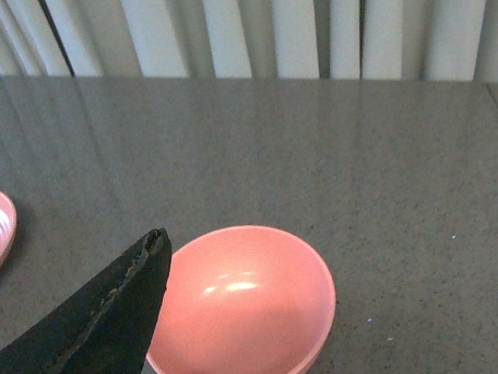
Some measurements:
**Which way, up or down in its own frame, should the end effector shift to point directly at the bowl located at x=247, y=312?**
The gripper should go down.

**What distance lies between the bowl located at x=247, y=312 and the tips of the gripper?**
It's 11.2 in.

